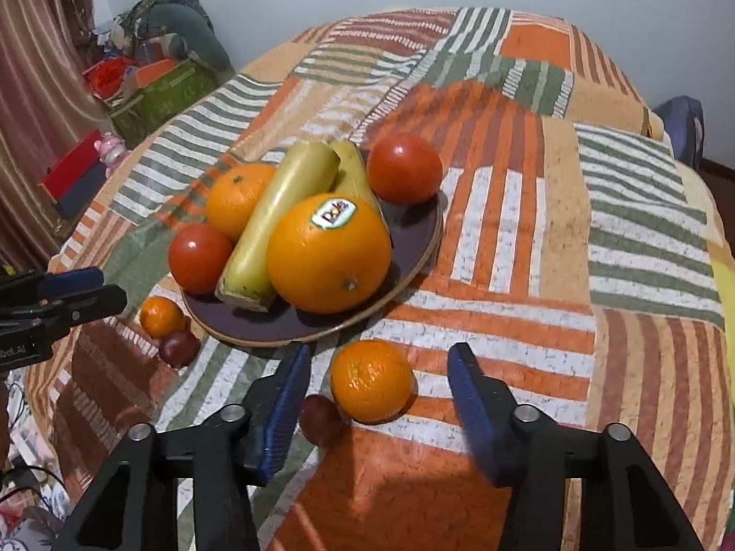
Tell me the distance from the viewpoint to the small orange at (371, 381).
Around 5.0 in.
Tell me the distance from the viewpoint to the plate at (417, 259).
Around 7.1 in.
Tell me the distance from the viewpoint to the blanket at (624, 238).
Around 7.0 in.
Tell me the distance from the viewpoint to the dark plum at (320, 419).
Around 5.2 in.
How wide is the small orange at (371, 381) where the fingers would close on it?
Probably around 1.4 in.
